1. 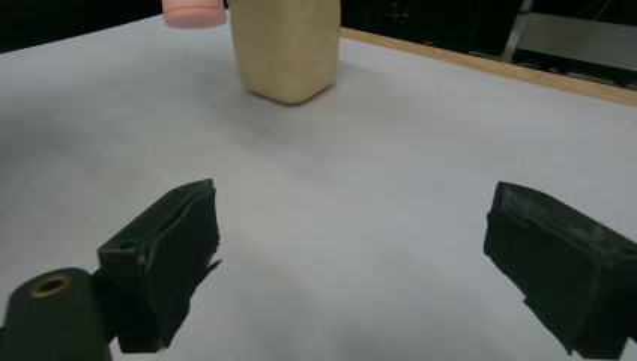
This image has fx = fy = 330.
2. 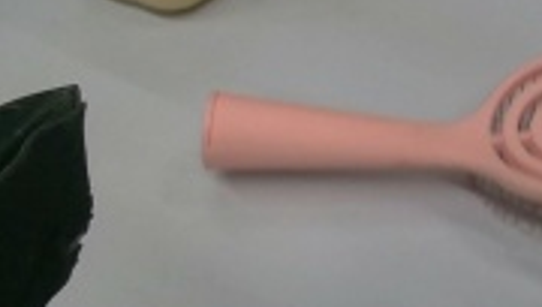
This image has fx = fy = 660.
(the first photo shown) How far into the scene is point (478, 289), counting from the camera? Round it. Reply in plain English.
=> The camera is separated from point (478, 289) by 17 cm.
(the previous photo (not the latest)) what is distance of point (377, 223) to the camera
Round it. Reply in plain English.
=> The distance from the camera to point (377, 223) comes out to 21 cm.
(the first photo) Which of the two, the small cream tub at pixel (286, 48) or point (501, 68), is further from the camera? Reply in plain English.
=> In terms of distance to the camera, between the small cream tub at pixel (286, 48) and point (501, 68) the larger belongs to point (501, 68).
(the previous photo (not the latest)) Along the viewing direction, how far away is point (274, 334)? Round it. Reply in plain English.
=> Point (274, 334) is at a depth of 16 cm.
